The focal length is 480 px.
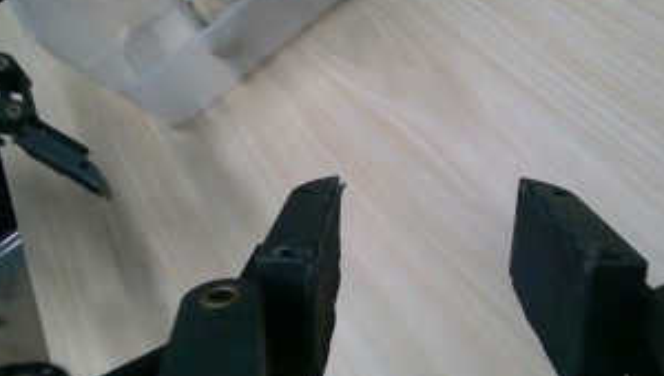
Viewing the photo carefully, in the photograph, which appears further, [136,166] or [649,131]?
[136,166]

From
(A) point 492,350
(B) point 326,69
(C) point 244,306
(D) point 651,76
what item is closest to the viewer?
(C) point 244,306

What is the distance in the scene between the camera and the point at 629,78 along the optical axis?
0.223m

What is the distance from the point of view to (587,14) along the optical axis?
0.817ft

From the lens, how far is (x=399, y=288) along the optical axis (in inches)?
8.70

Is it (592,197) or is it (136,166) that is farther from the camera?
(136,166)

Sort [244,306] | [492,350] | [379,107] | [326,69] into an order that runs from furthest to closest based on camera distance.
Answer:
[326,69] > [379,107] > [492,350] > [244,306]

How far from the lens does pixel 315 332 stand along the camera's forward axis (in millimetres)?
75

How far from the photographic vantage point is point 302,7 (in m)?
0.304

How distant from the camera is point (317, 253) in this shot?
0.248ft

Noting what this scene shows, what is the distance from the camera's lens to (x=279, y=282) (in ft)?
0.239

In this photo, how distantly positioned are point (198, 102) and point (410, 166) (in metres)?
0.144

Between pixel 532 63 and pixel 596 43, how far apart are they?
0.112 ft

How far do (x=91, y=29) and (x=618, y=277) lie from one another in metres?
0.385

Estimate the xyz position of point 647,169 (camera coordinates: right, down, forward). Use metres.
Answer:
(0.141, -0.008, 0.201)

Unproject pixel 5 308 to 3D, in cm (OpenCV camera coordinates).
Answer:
(-26.1, 9.7, 41.5)

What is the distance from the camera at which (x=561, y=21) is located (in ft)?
0.832

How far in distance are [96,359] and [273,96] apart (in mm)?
176

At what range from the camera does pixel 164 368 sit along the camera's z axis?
0.058 metres

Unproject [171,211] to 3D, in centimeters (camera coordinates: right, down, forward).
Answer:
(-9.4, 1.4, 29.5)

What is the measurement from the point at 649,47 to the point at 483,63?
0.273 feet

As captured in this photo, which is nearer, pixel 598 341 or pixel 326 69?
pixel 598 341

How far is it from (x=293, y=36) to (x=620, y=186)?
0.714 ft
